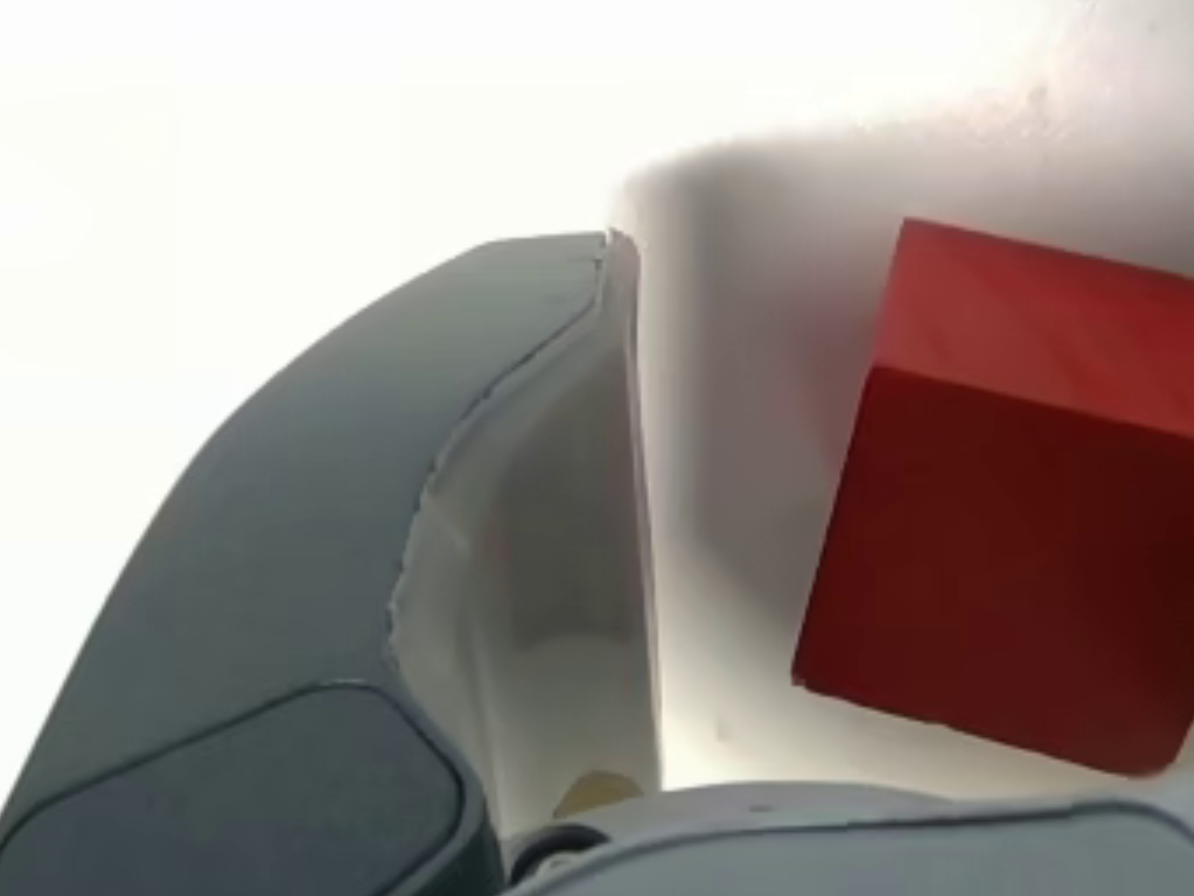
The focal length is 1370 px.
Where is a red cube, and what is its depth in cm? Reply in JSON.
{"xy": [1069, 474], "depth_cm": 12.5}
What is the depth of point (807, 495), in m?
0.175
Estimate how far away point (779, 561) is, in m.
0.182
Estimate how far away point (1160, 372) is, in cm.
13.0
